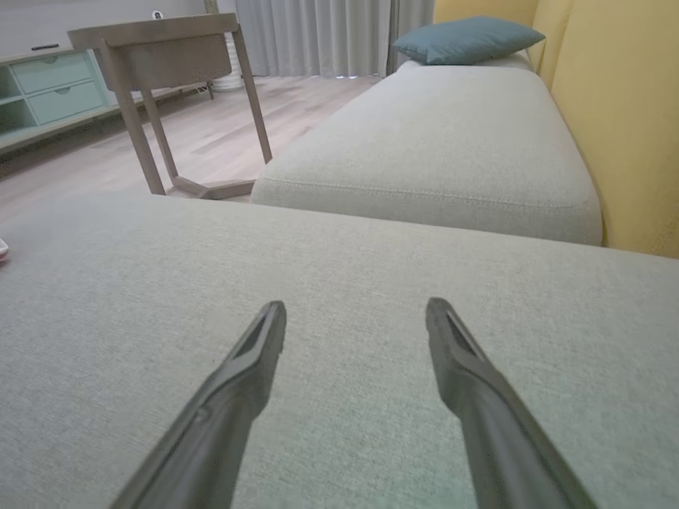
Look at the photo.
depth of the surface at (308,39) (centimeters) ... 357.0
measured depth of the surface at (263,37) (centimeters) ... 371.0
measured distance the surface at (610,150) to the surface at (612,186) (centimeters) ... 8.0
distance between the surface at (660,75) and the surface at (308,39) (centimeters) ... 374.4
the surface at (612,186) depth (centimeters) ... 49.0
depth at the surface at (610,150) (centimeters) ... 53.0
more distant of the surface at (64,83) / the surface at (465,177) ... surface at (64,83)
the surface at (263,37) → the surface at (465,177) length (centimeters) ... 394.1
